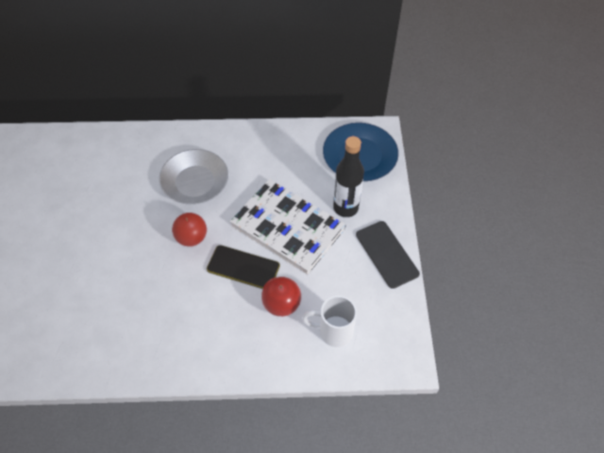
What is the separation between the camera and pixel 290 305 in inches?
51.96

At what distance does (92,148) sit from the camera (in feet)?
5.278

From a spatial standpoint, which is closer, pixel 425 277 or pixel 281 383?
pixel 281 383

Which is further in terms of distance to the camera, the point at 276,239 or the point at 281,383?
the point at 276,239

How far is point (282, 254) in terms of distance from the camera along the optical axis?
1426mm

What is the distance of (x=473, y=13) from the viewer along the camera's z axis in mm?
3121

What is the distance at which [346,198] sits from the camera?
1.442m

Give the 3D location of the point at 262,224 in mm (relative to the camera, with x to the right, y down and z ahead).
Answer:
(-87, -5, 1468)

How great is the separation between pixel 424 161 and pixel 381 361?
1459mm

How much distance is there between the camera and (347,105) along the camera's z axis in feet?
6.391

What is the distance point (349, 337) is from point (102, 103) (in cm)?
106.7

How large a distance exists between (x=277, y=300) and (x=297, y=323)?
82mm

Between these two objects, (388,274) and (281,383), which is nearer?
(281,383)

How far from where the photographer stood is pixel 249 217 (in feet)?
4.847

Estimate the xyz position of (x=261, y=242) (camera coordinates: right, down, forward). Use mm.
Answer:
(-88, 34, 1450)

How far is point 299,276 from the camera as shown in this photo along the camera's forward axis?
1.423 metres

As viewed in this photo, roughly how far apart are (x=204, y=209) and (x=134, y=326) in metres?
0.313
